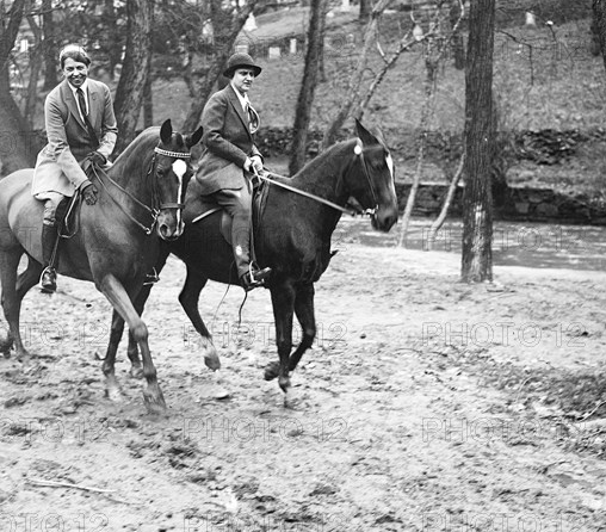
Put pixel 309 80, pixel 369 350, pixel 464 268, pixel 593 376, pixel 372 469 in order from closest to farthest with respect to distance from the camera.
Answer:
1. pixel 372 469
2. pixel 593 376
3. pixel 369 350
4. pixel 464 268
5. pixel 309 80

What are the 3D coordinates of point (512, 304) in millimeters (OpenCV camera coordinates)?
(2964, 549, 13033)

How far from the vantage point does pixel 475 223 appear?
14577 mm

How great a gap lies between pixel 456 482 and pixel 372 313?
635 cm

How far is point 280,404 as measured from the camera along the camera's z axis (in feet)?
28.0

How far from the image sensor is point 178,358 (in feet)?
33.7

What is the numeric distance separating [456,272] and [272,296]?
27.4ft

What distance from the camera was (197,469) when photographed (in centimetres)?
686

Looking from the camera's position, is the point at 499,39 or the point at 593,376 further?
the point at 499,39

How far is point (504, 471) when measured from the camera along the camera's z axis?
6.79m

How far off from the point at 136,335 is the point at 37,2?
21.5m

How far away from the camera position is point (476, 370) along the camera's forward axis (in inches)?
388

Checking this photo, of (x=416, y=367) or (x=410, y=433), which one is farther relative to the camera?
(x=416, y=367)

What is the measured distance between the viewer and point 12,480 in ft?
21.5

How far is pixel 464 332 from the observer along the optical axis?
11574mm

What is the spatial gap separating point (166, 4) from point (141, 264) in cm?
1447

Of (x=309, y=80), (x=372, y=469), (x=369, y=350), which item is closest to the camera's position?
(x=372, y=469)

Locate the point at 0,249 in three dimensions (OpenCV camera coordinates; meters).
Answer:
(-3.32, -0.18, 10.08)

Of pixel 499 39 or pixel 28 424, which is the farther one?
pixel 499 39

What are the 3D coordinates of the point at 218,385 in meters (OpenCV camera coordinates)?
(-0.83, 1.19, 9.13)

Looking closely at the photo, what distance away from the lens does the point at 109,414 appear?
816 centimetres

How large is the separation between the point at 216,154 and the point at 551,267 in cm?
1325

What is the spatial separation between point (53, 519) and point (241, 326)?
6.24 metres
